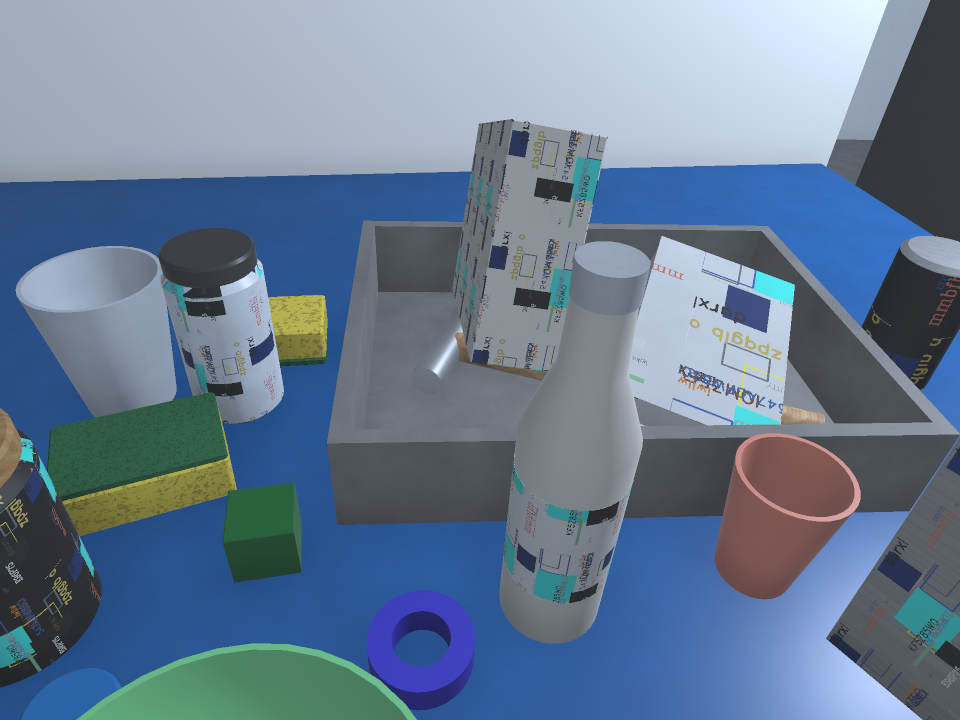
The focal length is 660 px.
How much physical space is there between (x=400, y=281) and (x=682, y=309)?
0.277 meters

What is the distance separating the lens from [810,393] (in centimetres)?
56.7

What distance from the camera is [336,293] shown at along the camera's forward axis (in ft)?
2.181

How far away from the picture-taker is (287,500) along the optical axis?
0.402 m

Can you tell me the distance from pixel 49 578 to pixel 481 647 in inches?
8.92

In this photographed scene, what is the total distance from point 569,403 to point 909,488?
31.3 centimetres

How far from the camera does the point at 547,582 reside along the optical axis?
1.132 feet

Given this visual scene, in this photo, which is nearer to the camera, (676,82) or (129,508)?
(129,508)

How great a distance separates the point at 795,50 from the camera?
91.7cm

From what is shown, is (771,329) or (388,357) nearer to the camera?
(771,329)

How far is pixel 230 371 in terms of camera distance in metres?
0.472

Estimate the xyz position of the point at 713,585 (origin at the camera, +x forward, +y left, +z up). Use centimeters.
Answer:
(41.4, -14.6, -14.1)

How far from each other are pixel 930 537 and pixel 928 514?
0.041ft

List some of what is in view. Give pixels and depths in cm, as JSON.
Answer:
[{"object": "block", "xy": [263, 532], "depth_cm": 38.2}, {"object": "can", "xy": [918, 306], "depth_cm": 52.9}]

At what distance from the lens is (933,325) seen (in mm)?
531

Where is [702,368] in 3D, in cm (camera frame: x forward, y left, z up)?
(49.7, -16.7, -0.6)

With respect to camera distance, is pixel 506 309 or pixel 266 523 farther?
pixel 506 309

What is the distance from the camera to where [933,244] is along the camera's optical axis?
0.538 m
